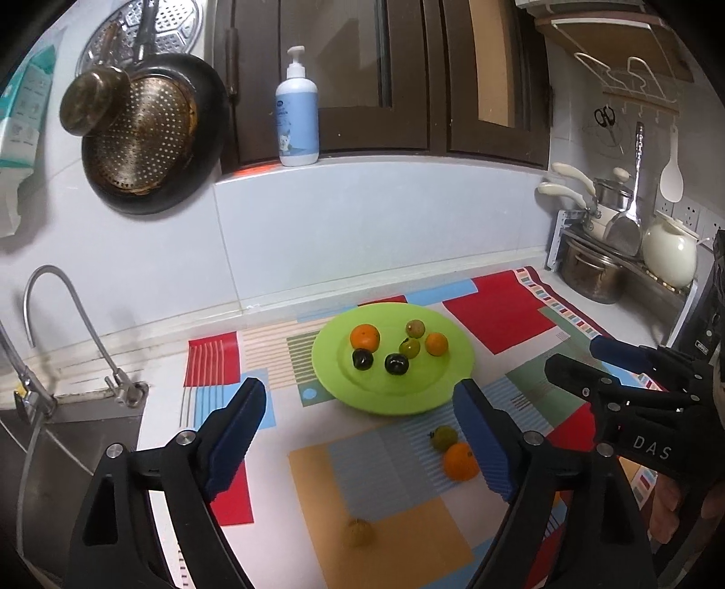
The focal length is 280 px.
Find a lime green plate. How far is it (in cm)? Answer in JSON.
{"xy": [424, 387], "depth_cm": 32.9}
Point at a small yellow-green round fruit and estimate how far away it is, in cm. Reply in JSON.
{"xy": [408, 348], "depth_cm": 36.3}
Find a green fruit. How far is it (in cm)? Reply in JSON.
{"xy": [444, 436], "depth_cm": 25.3}
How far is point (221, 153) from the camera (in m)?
0.344
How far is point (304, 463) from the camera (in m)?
0.254
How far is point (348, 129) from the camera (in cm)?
39.3
